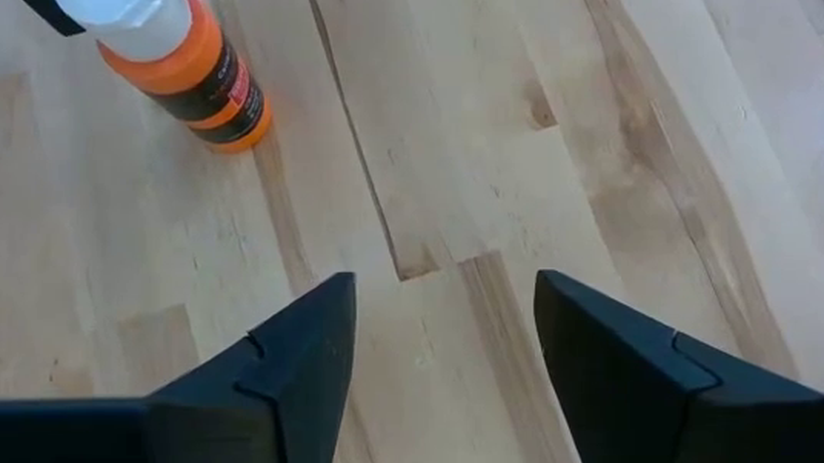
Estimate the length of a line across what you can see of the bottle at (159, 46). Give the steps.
Real size ≈ 3.1 cm
Endpoints: (128, 79), (203, 3)
Apparent size = √((203 - 128)² + (79 - 3)²) = 107 px
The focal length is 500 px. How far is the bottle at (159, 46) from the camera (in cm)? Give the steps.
Depth = focal length × real size / apparent size = 500 × 3.1 / 107 = 14.5 cm
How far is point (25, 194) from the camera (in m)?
0.215
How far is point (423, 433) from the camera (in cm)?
19.8
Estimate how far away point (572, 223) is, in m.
0.214
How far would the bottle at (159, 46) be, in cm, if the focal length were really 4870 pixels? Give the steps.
Depth = focal length × real size / apparent size = 4870 × 3.1 / 107 = 141.1 cm
